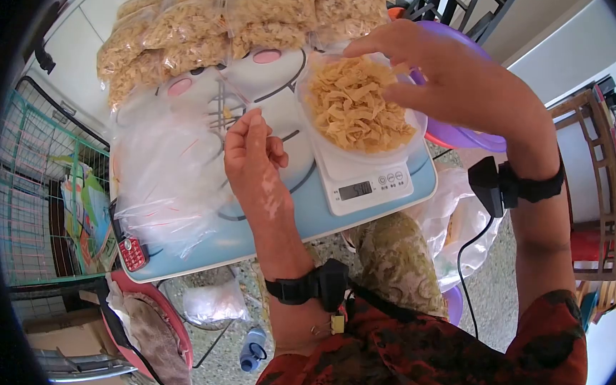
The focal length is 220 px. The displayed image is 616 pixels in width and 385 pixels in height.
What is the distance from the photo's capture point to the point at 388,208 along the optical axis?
12.32 inches

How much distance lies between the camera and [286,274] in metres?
0.25

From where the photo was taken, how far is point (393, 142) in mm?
247

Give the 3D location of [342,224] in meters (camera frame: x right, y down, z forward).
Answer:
(0.049, 0.045, 0.310)

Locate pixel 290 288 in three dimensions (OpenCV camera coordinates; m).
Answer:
(-0.023, 0.116, 0.249)

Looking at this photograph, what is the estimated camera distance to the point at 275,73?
34.2 cm

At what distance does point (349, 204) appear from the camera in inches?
11.71

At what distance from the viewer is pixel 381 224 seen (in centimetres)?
36.1

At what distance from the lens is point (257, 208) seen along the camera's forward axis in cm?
22.3

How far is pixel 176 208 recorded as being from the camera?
276 millimetres

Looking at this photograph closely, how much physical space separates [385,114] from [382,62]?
63 mm

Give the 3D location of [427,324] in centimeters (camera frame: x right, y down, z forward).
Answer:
(16.6, 19.2, 23.8)

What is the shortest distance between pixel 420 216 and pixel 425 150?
8.16 inches

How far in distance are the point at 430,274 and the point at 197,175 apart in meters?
0.43

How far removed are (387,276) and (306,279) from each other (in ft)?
0.59

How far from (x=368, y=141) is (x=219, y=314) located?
30.02 inches

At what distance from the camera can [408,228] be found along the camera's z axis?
1.131ft

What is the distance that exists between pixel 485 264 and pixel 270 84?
1.26m
